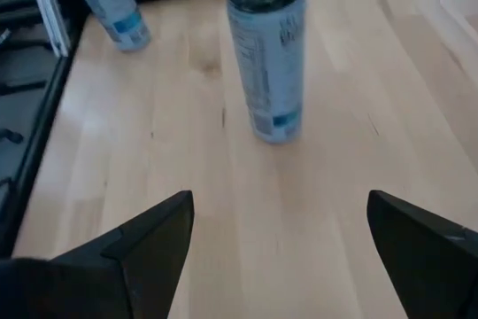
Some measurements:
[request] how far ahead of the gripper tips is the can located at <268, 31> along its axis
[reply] About 12.2 centimetres.
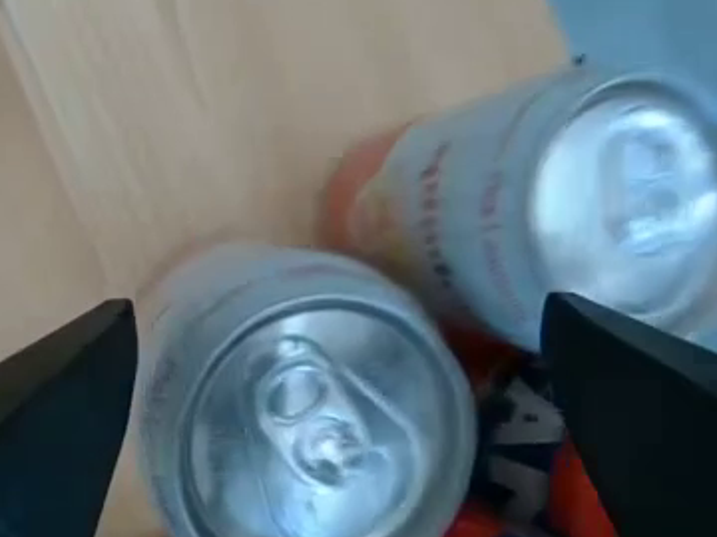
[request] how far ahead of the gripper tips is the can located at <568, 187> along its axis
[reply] About 2.2 centimetres.
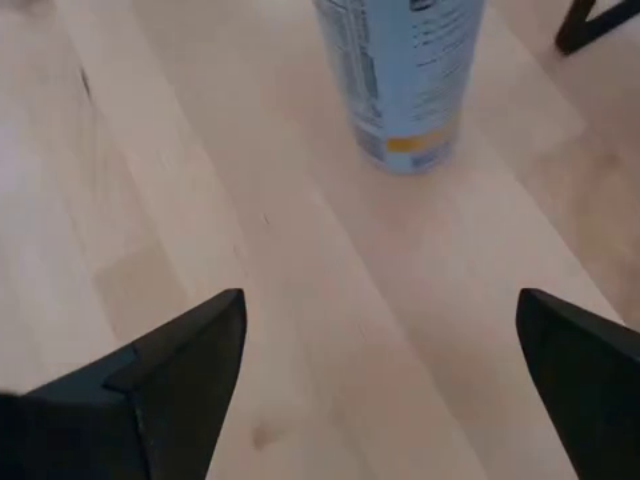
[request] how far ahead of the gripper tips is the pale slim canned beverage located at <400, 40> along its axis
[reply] About 4.4 centimetres.
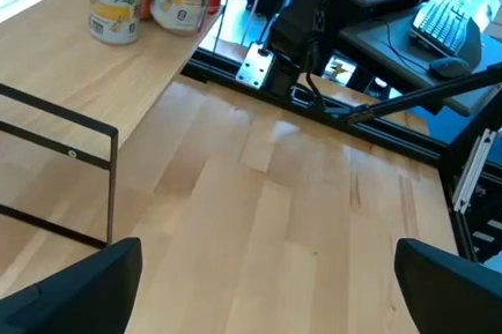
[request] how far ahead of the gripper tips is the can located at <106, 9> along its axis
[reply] About 35.1 centimetres.
